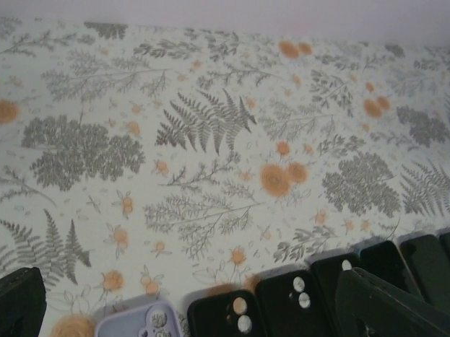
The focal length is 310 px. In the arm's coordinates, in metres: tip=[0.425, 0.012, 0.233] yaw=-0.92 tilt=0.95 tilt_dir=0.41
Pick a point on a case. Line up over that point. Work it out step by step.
Case: pixel (144, 326)
Going straight down, the gripper lands at: (114, 316)
Offset right in the image ≈ 0.030 m
Offset up in the image ≈ -0.007 m
Image right, in the arm's axes = (cos(yaw), sin(yaw)) = (cos(-0.92), sin(-0.92)) = (0.606, -0.796)
Image up, in the arm's axes = (-sin(yaw), cos(yaw)) = (0.796, 0.606)
Move = offset right · image right + offset up · image up = 0.030 · (0.606, -0.796) + (-0.007) · (0.796, 0.606) = (0.013, -0.028) m
Goal = tip + move = (0.425, 0.012) + (0.013, -0.028) = (0.438, -0.016) m
Distance to move = √(0.013² + (-0.028)²) = 0.031 m
Already lined up (within 0.02 m)? 0.031 ≥ 0.02, so no
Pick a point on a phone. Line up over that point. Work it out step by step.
Phone: pixel (225, 320)
Going straight down, the gripper lands at: (114, 316)
Offset right in the image ≈ 0.109 m
Offset up in the image ≈ -0.002 m
Image right, in the arm's axes = (cos(yaw), sin(yaw)) = (cos(-0.92), sin(-0.92)) = (0.606, -0.796)
Image up, in the arm's axes = (-sin(yaw), cos(yaw)) = (0.796, 0.606)
Move = offset right · image right + offset up · image up = 0.109 · (0.606, -0.796) + (-0.002) · (0.796, 0.606) = (0.064, -0.088) m
Goal = tip + move = (0.425, 0.012) + (0.064, -0.088) = (0.489, -0.076) m
Distance to move = √(0.064² + (-0.088)²) = 0.109 m
Already lined up (within 0.02 m)? 0.109 ≥ 0.02, so no
